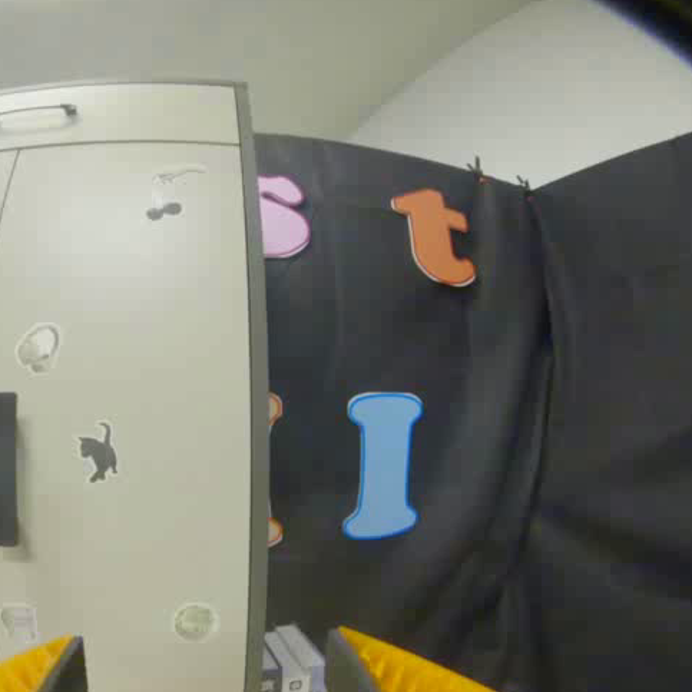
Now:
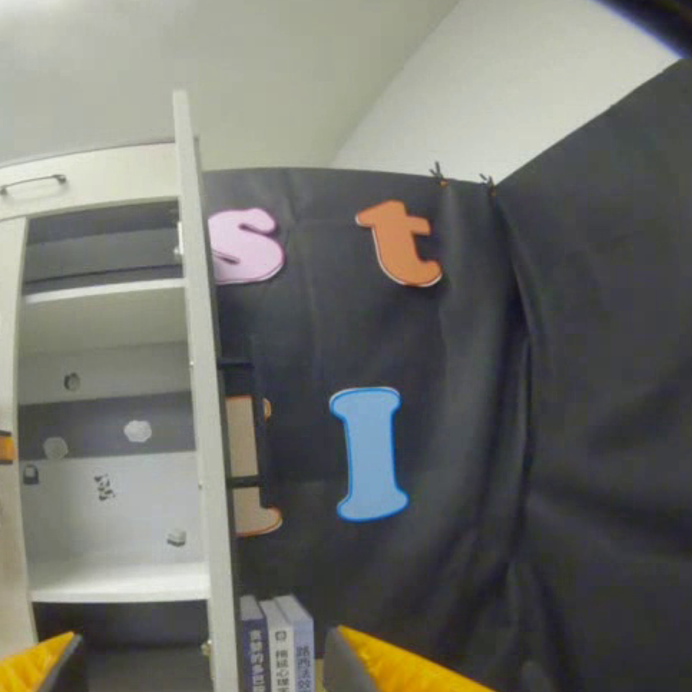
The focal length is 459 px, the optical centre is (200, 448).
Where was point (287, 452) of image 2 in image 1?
[294, 457]
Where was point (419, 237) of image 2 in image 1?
[455, 232]
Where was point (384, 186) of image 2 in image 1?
[422, 174]
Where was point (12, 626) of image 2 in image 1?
out of view
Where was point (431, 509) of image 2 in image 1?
[440, 529]
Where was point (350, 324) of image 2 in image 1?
[375, 318]
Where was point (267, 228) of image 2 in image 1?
[293, 200]
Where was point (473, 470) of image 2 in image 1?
[485, 490]
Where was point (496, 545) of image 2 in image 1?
[495, 568]
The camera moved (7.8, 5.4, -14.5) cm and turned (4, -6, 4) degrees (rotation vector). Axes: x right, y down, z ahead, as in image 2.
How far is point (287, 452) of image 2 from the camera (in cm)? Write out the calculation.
In image 1: (294, 457)
Lens distortion: small
Without the rotation = (294, 457) rotated by (-4, 6, -4) degrees = (347, 481)
Shift in x = 347 - 287 = 60 px
Pixels from centre = 347 - 200 = 147 px
Depth = (focal length * move right - pixels from centre * move ahead) / shift = (459 * 7.8 - 147 * (-14.5)) / 60 = (3580.2 - (-2131.5)) / 60 = 5711.7 / 60 = 95.2 cm
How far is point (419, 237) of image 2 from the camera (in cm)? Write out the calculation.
In image 1: (455, 232)
Lens distortion: too large to triangulate
Depth by eye ~ 93.1 cm
